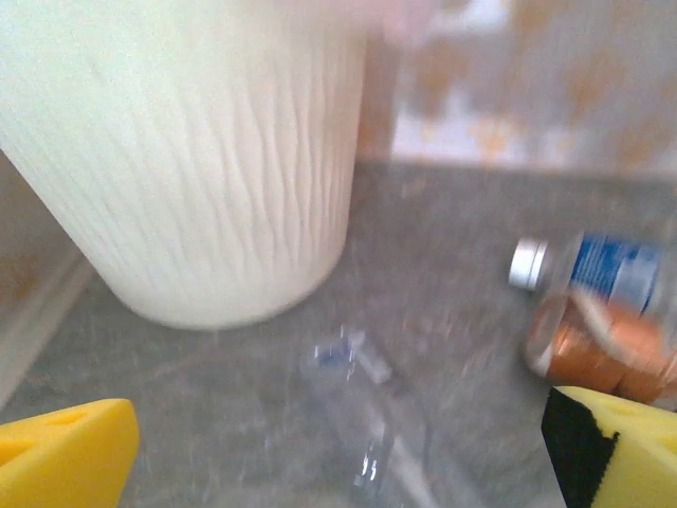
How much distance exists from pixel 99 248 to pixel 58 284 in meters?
0.154

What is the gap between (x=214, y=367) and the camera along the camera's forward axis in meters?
0.293

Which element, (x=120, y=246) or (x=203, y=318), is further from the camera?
(x=203, y=318)

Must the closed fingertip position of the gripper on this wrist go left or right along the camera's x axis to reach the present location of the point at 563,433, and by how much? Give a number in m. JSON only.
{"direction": "right", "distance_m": 0.046}

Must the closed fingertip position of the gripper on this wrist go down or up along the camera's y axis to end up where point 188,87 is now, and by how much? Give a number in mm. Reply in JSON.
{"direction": "up", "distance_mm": 94}

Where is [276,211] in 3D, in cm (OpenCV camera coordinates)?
(-2.9, -2.2, 21.1)

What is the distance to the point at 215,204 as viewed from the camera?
0.193 m

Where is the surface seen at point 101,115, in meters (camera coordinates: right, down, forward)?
(-0.085, -0.051, 0.151)

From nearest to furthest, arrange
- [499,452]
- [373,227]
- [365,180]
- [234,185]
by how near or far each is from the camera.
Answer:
[234,185]
[499,452]
[373,227]
[365,180]

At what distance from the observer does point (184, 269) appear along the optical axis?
238 millimetres

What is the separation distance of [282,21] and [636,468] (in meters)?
0.149

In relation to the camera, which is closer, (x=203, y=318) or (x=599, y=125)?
(x=203, y=318)

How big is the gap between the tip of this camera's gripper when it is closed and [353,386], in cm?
19.7

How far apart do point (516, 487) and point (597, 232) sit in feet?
0.833

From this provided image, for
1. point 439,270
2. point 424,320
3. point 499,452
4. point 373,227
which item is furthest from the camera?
point 373,227

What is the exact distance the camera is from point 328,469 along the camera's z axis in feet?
0.810

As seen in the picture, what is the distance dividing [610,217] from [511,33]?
0.197 metres

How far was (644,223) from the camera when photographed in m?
0.391

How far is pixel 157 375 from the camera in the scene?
0.953 feet

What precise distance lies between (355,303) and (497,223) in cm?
16.5

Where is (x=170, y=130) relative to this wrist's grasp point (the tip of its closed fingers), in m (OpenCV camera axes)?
(-0.064, -0.082, 0.065)

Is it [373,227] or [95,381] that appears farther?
[373,227]

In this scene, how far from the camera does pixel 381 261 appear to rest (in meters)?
0.361

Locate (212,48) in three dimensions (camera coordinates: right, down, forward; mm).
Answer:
(-40, -69, 137)

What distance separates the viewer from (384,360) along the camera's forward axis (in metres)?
0.296

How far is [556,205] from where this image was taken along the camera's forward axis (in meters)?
0.409

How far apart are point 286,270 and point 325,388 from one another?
85 millimetres
